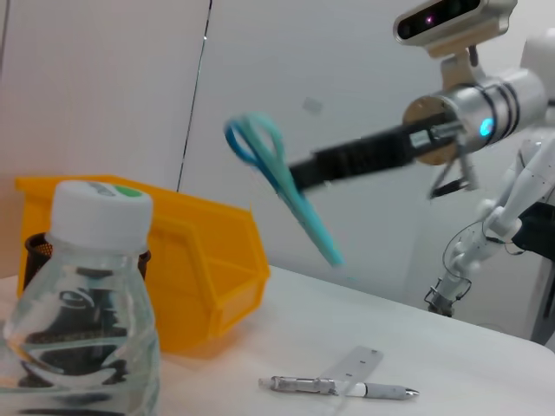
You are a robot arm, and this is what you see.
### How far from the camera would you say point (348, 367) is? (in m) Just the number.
0.493

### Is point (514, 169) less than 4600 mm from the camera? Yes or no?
yes

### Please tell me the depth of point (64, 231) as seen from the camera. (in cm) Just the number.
16.7

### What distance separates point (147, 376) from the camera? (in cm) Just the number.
18.3

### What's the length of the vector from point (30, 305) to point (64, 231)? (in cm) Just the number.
2.5

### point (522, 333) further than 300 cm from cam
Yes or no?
no

